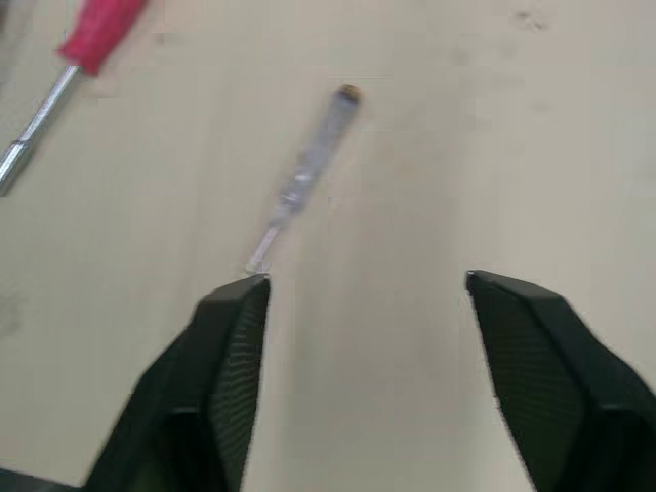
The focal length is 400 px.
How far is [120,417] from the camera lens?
6.1 cm

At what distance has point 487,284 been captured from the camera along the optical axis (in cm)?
9.1

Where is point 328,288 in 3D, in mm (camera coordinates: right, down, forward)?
(0, 21, 197)

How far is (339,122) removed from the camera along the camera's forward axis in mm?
216

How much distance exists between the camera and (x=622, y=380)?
0.062 meters

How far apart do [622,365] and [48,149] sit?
0.282 m

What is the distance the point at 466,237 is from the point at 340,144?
80 mm

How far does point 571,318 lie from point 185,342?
0.219ft

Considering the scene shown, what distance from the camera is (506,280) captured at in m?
0.090

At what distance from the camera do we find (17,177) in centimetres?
23.3

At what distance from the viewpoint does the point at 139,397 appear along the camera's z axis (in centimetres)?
6.2

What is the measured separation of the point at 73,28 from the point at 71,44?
35 mm

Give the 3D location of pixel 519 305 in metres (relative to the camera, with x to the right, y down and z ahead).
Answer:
(0.036, 0.011, 0.075)

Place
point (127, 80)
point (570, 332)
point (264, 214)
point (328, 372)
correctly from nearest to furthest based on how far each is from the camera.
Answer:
point (570, 332), point (328, 372), point (264, 214), point (127, 80)

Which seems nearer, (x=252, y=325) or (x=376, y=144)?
(x=252, y=325)

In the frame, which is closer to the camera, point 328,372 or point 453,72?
point 328,372

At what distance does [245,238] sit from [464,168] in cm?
11.8

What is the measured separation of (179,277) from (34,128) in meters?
0.136

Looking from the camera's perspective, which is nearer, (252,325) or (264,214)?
(252,325)

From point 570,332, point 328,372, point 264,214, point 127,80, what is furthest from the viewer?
point 127,80

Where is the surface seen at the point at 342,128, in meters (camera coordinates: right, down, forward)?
(0.008, -0.063, 0.214)

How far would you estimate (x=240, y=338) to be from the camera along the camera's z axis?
72 millimetres

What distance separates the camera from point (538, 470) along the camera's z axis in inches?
2.75
